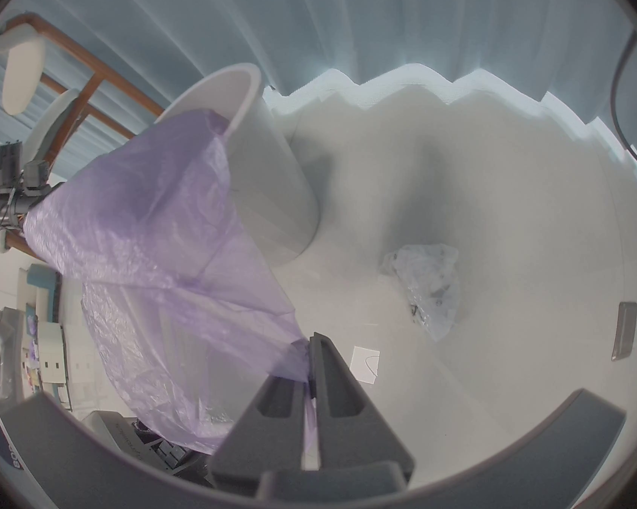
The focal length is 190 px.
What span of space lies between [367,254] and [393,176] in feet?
0.497

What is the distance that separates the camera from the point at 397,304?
10.93 inches

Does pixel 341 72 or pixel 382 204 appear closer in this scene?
pixel 382 204

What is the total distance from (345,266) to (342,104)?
1.312 feet

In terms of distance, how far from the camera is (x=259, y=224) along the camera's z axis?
213 millimetres

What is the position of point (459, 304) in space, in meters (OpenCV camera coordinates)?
(0.207, 0.075, 0.249)

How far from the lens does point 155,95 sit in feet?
1.434

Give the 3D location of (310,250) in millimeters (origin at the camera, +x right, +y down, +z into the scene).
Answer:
(-13, -7, 341)

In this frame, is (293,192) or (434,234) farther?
(434,234)

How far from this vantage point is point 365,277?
30.1 centimetres

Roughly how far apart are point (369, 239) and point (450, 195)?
0.161 metres

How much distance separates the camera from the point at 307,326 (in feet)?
1.018

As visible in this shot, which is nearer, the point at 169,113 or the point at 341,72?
the point at 169,113

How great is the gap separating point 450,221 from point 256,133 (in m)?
0.301

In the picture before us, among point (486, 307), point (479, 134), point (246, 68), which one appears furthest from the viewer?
point (479, 134)

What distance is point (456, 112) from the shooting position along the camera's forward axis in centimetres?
31.2

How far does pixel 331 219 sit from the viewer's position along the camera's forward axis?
34.3cm

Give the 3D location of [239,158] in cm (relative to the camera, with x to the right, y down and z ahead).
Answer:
(-6.2, -7.5, 13.7)

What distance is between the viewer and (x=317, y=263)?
0.331 meters

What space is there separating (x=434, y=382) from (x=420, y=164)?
1.176ft

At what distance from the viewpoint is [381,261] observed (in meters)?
0.299

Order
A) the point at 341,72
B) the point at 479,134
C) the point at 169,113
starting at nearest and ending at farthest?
1. the point at 169,113
2. the point at 479,134
3. the point at 341,72

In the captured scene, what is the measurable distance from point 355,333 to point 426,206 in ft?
0.761
